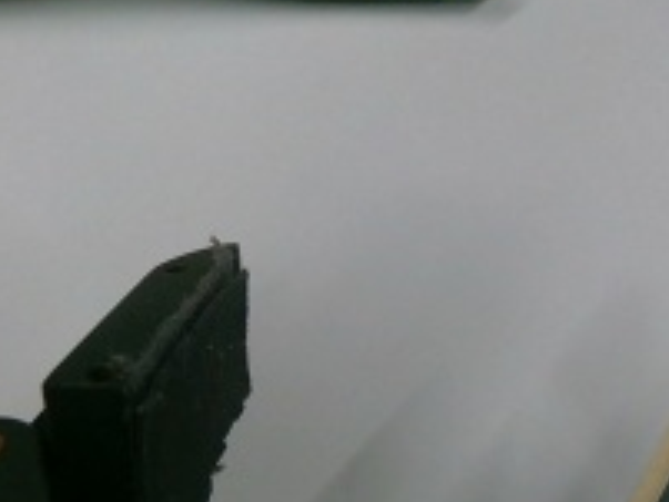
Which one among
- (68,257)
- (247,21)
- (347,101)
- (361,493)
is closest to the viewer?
(361,493)

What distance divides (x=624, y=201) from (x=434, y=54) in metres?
0.070

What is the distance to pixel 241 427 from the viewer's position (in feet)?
0.462

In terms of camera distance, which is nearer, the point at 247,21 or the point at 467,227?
the point at 467,227

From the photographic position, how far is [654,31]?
0.697 ft

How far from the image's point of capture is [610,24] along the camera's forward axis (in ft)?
0.701

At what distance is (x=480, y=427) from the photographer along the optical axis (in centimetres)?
14.0

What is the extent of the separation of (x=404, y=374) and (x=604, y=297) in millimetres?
49

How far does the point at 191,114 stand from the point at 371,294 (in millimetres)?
71

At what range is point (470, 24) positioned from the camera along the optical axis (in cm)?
21.3

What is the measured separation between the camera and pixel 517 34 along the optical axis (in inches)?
8.30

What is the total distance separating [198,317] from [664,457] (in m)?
0.104

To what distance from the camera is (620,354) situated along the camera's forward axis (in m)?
0.148

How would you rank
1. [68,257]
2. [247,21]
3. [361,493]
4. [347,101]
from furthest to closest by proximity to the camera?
[247,21], [347,101], [68,257], [361,493]

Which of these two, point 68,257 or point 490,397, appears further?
point 68,257

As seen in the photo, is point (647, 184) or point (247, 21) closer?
point (647, 184)

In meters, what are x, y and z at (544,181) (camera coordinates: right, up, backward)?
(0.053, 0.018, -0.177)

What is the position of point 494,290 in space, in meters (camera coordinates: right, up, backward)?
(0.036, -0.009, -0.158)

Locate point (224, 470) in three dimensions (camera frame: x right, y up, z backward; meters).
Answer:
(-0.020, -0.040, -0.136)

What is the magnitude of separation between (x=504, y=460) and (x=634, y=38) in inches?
5.58

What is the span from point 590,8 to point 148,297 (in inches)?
7.38

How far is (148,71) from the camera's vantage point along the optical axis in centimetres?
20.1

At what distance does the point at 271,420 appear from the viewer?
5.58 inches
